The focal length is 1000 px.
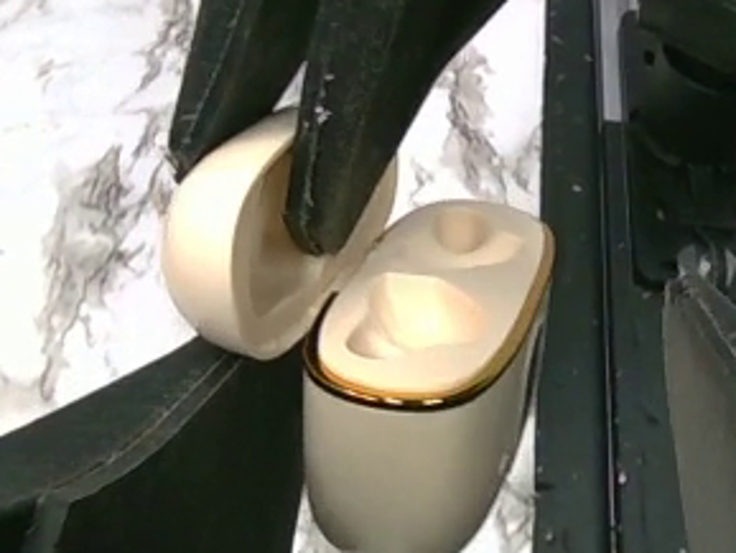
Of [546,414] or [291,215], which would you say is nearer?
[291,215]

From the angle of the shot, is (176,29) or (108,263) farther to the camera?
(176,29)

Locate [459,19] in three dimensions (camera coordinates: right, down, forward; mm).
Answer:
(12, -33, 127)

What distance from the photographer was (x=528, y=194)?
49.4cm

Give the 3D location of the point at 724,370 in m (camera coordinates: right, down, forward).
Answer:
(0.037, 0.010, 0.101)

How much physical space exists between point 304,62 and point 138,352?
33.5cm

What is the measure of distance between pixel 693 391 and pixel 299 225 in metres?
0.051

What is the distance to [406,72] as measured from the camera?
11.6 cm

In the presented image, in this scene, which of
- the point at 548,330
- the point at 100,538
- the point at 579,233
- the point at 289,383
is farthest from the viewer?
the point at 579,233

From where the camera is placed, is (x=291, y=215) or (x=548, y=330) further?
(x=548, y=330)

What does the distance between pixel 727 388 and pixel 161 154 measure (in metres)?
0.432

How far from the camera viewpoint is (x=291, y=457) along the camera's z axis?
0.138 m

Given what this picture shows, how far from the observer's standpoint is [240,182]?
10.7cm

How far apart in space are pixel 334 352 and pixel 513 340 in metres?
0.020

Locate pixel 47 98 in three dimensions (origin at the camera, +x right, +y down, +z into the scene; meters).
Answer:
(-0.158, -0.090, 0.520)

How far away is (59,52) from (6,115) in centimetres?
4.9

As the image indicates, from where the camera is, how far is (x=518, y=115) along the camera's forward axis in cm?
52.5

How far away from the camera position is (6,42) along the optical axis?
54.3 centimetres

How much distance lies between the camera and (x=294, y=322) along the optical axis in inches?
4.71

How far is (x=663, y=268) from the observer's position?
0.464 m

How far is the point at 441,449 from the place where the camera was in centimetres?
10.4

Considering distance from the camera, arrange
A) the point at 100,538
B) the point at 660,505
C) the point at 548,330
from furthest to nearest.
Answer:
the point at 548,330, the point at 660,505, the point at 100,538

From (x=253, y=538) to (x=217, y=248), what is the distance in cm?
3.7
